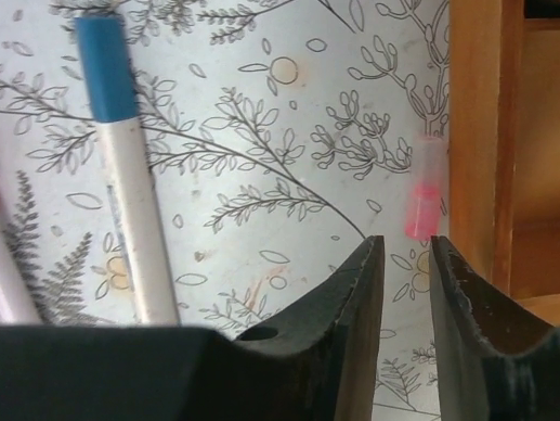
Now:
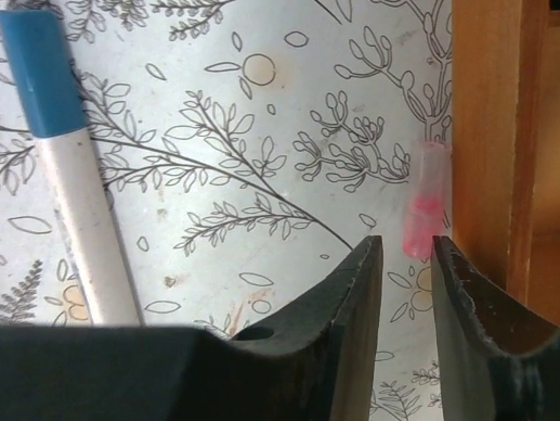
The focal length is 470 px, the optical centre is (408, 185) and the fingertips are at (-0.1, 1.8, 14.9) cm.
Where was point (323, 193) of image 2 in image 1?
[335, 180]
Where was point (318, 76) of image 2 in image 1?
[334, 77]
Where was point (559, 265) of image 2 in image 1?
[543, 249]
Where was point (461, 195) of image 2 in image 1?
[457, 184]
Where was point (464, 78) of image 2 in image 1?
[458, 80]
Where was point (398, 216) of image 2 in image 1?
[401, 202]
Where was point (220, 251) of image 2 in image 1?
[244, 229]
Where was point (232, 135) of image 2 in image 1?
[259, 126]
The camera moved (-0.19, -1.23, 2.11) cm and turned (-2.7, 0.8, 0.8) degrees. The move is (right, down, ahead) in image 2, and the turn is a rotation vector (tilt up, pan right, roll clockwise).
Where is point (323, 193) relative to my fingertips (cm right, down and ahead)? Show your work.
In image 1: (335, 180)
Lens distortion: small
With the camera's turn undone = (335, 180) rotated by (2.7, -0.8, -0.8) degrees = (328, 159)
Parallax in y = 159 - 193 = -34 px
Pixels from centre = 159 - 185 = -26 px
Depth = (focal length × move down - pixels from centre × move ahead) / parallax = (470 × (-1.23) - (-26) × 2.11) / (-34) = (-578.1 - (-54.86)) / (-34) = -523.24 / (-34) = 15.4 cm
Right of the camera = (x - centre x) × depth / focal length = (323 - 408) × 15.4 / 470 = -2.8 cm
Down from the camera = (y - centre y) × depth / focal length = (193 - 185) × 15.4 / 470 = 0.3 cm
From the fingertips = (right, down, depth) - fingertips = (-2.8, 0.3, 15.4) - (-0.1, 1.8, 14.9) = (-2.7, -1.5, 0.5) cm
Would the fingertips close on that exact spot? maybe
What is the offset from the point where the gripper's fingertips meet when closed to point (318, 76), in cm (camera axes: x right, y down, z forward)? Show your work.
In image 1: (334, 77)
Lens distortion: small
With the camera's turn undone = (334, 77) rotated by (2.7, -0.8, -0.8) degrees = (325, 54)
Parallax in y = 54 - 76 = -22 px
Pixels from centre = 54 - 185 = -131 px
Depth = (focal length × move down - pixels from centre × move ahead) / parallax = (470 × (-1.23) - (-131) × 2.11) / (-22) = (-578.1 - (-276.41)) / (-22) = -301.69 / (-22) = 13.7 cm
Right of the camera = (x - centre x) × depth / focal length = (318 - 408) × 13.7 / 470 = -2.6 cm
Down from the camera = (y - centre y) × depth / focal length = (76 - 185) × 13.7 / 470 = -3.2 cm
From the fingertips = (right, down, depth) - fingertips = (-2.6, -3.2, 13.7) - (-0.1, 1.8, 14.9) = (-2.5, -5.0, -1.2) cm
Would the fingertips close on that exact spot? no
